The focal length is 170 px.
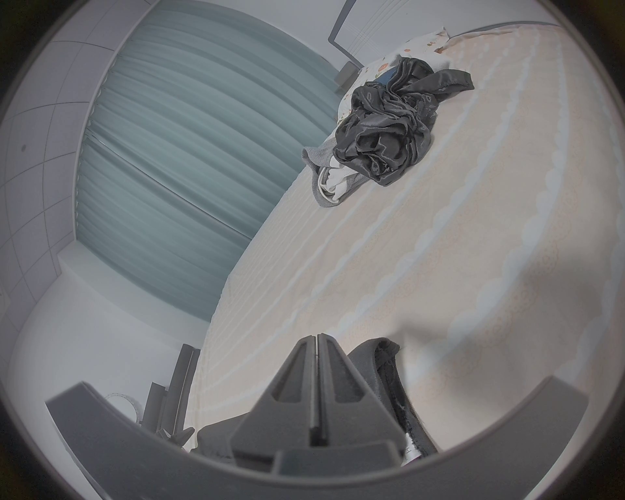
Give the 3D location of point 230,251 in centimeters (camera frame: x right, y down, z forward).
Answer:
(-86.7, 1.3, 167.3)

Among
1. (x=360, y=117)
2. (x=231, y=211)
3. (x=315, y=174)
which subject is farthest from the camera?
(x=231, y=211)

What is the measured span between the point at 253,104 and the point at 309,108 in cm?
46.4

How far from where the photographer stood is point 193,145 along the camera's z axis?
1.107 m

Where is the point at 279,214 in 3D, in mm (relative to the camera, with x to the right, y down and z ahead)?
(-168, -182, 847)

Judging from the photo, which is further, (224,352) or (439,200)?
(224,352)

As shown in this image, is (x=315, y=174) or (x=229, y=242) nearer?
(x=315, y=174)

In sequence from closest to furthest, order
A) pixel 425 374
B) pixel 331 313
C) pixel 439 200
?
pixel 425 374
pixel 439 200
pixel 331 313

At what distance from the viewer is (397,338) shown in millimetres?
120

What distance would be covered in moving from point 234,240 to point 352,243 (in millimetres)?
1630

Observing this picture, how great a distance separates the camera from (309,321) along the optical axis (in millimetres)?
221

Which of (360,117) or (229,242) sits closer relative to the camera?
(360,117)

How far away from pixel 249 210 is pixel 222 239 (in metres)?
0.424

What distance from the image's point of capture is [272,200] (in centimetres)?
147.7

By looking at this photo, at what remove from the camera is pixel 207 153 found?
1172 mm

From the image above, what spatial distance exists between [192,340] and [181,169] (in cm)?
213.5

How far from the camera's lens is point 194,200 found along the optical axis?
134.7 centimetres

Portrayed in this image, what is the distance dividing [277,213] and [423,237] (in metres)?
0.886

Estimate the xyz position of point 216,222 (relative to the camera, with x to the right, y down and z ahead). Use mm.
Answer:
(-938, -267, 1498)

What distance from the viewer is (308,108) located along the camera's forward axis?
1144 millimetres

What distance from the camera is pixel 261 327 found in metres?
0.333

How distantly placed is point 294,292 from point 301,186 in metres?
0.596

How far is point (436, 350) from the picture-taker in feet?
0.300
